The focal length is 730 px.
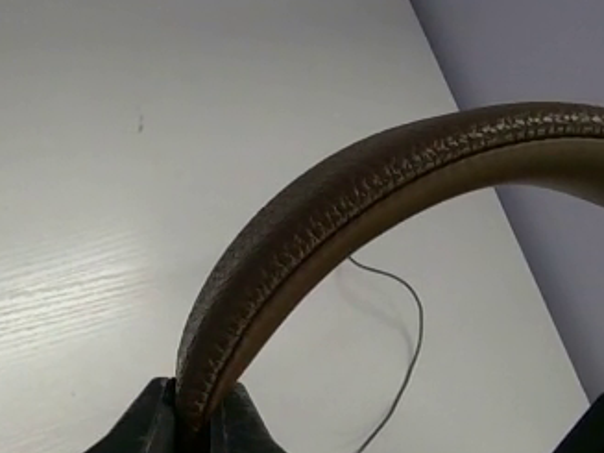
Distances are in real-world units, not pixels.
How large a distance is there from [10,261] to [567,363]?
0.661m

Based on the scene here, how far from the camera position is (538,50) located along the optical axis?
0.879m

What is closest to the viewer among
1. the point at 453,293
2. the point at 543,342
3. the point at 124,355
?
the point at 124,355

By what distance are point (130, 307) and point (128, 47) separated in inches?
9.88

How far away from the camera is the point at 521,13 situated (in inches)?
34.83

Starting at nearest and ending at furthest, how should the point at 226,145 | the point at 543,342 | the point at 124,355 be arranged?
1. the point at 124,355
2. the point at 226,145
3. the point at 543,342

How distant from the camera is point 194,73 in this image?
27.74 inches

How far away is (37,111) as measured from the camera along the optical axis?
585mm

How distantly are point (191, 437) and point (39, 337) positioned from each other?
43.4 centimetres

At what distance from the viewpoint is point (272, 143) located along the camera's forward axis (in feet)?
2.396

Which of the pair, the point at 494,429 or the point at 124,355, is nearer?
the point at 124,355

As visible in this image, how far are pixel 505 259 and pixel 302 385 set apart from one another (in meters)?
0.361

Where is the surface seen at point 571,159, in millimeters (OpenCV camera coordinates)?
(48, -12, 138)

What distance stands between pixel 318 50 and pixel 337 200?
727 millimetres

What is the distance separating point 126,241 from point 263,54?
282 millimetres

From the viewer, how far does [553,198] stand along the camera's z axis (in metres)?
0.890

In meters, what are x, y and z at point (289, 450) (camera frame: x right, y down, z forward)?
(-0.011, 0.190, 0.602)

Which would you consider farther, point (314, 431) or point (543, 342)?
point (543, 342)

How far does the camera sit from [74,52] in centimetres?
63.1

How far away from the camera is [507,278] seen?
87.6cm

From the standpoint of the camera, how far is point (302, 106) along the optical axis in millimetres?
777

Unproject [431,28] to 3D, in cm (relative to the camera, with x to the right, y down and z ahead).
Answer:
(16.1, -24.7, 97.2)

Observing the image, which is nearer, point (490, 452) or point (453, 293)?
point (490, 452)
